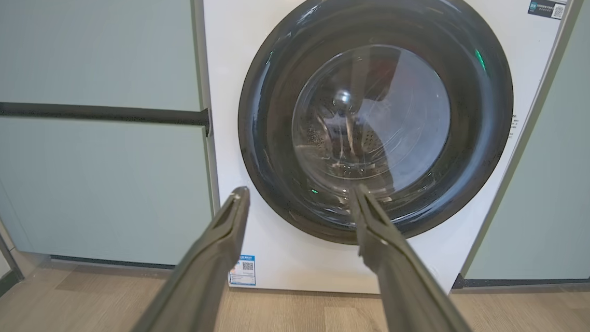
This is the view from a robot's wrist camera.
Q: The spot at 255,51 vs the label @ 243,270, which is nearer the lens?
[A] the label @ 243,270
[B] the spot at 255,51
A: B
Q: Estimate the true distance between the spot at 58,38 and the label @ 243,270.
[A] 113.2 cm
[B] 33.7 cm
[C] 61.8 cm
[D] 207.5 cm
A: C
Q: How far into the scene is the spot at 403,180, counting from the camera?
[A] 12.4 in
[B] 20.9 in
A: B
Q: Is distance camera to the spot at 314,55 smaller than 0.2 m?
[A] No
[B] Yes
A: A
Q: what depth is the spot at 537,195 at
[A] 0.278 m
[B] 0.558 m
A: B
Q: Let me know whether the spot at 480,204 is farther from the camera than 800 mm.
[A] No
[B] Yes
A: A
